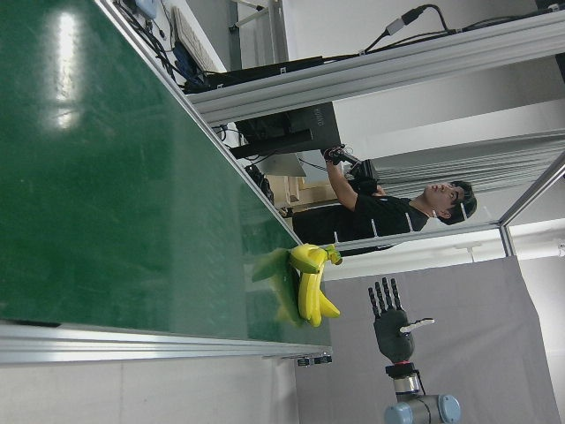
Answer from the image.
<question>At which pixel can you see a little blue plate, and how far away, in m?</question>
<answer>No little blue plate in view.</answer>
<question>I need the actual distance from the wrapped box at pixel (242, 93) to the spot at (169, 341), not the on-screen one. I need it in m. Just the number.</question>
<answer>Not visible.</answer>
<question>please estimate depth for the bananas
I need it in m. Just the number.</question>
<answer>0.956</answer>
